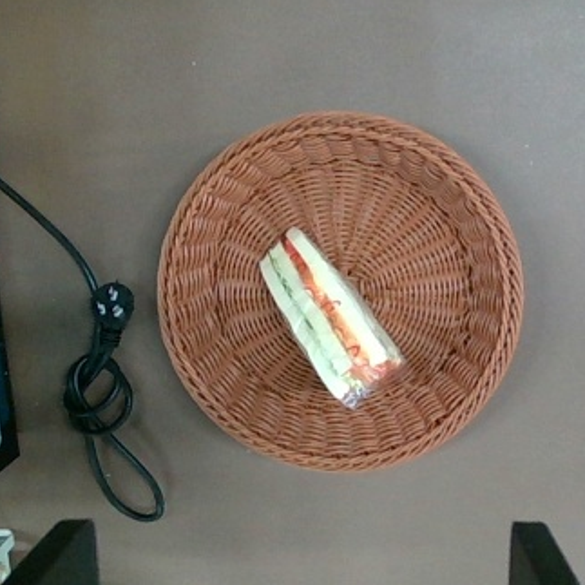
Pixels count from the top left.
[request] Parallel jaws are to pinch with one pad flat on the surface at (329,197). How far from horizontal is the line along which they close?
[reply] ~87°
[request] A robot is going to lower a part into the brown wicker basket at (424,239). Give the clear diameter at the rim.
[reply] ~27.4 cm
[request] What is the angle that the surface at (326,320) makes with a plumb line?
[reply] ~47°
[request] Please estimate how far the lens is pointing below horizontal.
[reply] ~77°
